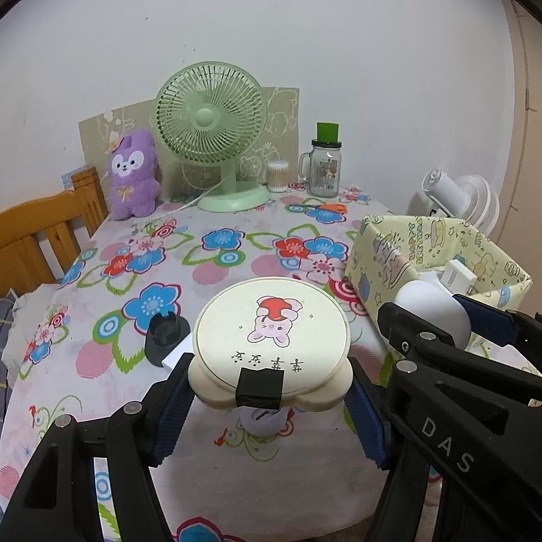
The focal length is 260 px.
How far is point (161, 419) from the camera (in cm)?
7.2
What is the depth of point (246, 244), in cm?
42.2
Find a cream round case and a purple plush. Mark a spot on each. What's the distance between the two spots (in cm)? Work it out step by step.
Cream round case: at (270, 322), depth ≈ 11.9 cm
Purple plush: at (134, 191), depth ≈ 50.9 cm
Gap in the image plane ≈ 40.0 cm
Depth gap = 50.9 - 11.9 = 39.0 cm
Distance = √(gap in the image plane² + depth gap²) = √(40.0² + 39.0²) = 55.9 cm
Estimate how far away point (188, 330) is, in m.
0.280
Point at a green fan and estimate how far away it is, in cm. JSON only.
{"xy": [210, 108], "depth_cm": 35.3}
